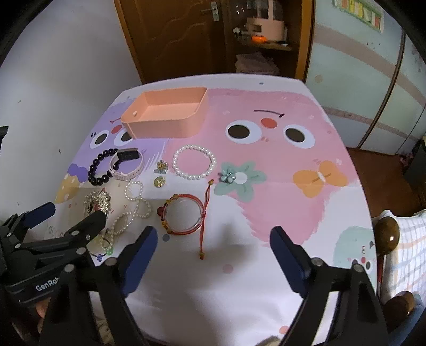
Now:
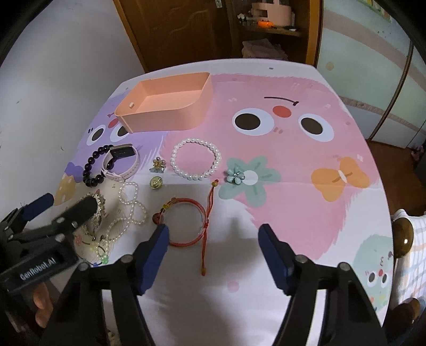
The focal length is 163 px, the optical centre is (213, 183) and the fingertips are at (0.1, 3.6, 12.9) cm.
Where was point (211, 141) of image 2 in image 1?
[207, 147]
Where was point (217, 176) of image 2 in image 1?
[212, 177]
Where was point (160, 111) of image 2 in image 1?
[162, 120]
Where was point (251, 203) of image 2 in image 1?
[242, 199]
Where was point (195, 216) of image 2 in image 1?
[194, 208]
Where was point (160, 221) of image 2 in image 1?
[163, 213]
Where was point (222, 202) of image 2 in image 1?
[217, 197]
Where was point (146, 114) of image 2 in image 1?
[149, 123]
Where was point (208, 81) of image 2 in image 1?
[205, 95]
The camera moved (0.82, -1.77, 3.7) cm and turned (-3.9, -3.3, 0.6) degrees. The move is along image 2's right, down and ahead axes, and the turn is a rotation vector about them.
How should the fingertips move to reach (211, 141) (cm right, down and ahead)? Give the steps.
Match in image 1: (207, 147)
Lens distortion: small
Corrected for the turn = (207, 147) rotated by (3.9, 3.3, -0.6) degrees = (216, 135)
Shift in y = 135 - 141 = -6 px, too small to triangulate
Estimated depth: about 23.6 cm
Right of the camera = (x - centre x) * depth / focal length = (211 - 213) * 23.6 / 163 = -0.3 cm
Down from the camera = (y - centre y) * depth / focal length = (141 - 183) * 23.6 / 163 = -6.1 cm
From the fingertips = (right, down, depth) - fingertips = (-0.3, -6.1, 23.6) - (0.1, 3.6, 12.9) = (-0.4, -9.7, 10.7) cm
Would the fingertips close on that exact spot? no
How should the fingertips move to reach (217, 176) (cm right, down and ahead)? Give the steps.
Match in image 1: (212, 177)
Lens distortion: too large to triangulate
Estimated depth: about 20.7 cm
Right of the camera = (x - centre x) * depth / focal length = (217 - 213) * 20.7 / 163 = 0.5 cm
Down from the camera = (y - centre y) * depth / focal length = (176 - 183) * 20.7 / 163 = -0.9 cm
From the fingertips = (right, down, depth) - fingertips = (0.5, -0.9, 20.7) - (0.1, 3.6, 12.9) = (0.4, -4.5, 7.8) cm
Would the fingertips close on that exact spot? no
